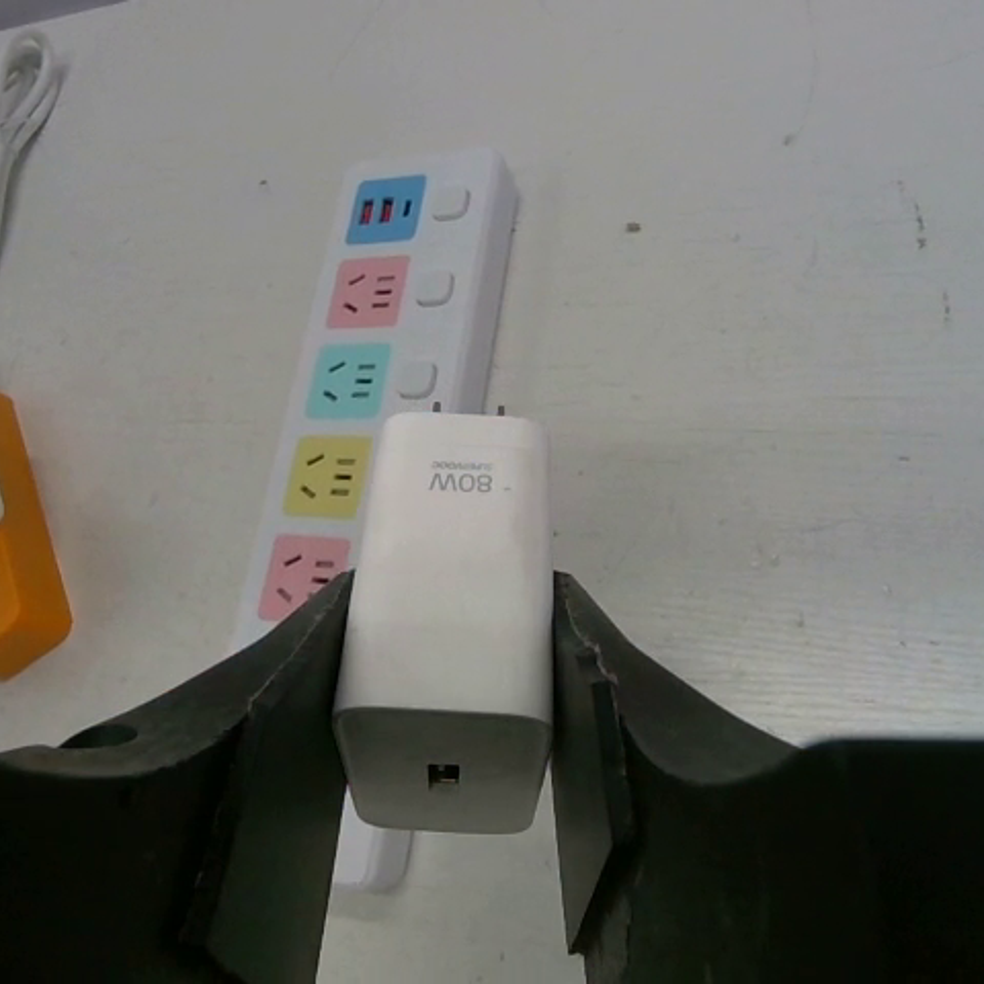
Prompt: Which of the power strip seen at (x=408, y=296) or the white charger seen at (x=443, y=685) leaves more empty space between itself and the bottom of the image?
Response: the power strip

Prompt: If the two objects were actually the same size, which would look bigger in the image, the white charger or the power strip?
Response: the white charger

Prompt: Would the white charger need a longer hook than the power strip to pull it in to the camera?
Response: no

